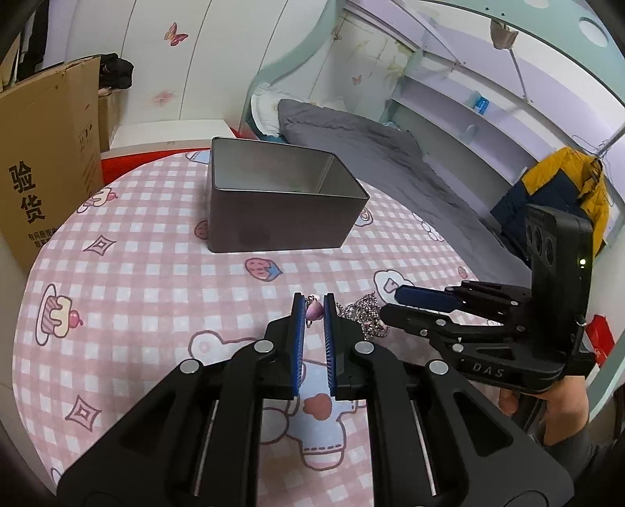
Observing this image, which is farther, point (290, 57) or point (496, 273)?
point (290, 57)

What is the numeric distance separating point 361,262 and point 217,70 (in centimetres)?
128.8

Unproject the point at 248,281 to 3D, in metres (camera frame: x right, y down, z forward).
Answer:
(-0.053, 0.034, 0.191)

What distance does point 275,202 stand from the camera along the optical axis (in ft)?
0.601

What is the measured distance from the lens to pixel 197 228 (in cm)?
20.9

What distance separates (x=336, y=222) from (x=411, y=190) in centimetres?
90.6

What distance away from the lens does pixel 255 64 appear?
3.427ft

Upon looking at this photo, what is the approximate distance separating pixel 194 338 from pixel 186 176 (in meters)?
0.197

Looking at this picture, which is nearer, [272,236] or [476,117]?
[272,236]

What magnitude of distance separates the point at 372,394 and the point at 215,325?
0.129 meters

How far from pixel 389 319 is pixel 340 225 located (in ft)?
0.339

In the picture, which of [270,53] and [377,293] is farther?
[270,53]

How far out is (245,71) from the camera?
1.051 meters

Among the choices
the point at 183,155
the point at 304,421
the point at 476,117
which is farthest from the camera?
the point at 476,117

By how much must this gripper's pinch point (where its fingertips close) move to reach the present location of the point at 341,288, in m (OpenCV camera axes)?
(0.025, 0.010, 0.090)

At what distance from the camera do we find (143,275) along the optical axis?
155mm

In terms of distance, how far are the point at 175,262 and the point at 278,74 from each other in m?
1.366

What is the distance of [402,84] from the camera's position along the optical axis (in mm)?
1555

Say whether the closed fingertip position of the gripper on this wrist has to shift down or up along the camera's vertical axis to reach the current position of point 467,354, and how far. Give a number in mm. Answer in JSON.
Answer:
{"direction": "down", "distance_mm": 28}

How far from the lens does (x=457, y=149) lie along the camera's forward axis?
1.374 metres

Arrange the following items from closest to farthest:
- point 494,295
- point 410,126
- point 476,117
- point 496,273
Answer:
point 494,295
point 496,273
point 476,117
point 410,126

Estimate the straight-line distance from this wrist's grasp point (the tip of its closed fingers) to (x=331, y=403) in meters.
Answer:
0.080

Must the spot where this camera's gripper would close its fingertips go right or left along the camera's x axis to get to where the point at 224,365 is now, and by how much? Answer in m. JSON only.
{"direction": "left", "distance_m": 0.031}

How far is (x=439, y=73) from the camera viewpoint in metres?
1.307

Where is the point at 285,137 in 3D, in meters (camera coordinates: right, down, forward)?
(-0.135, -0.495, 1.082)

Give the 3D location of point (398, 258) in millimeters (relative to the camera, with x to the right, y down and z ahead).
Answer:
(104, 23, 285)

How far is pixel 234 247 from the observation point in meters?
0.203
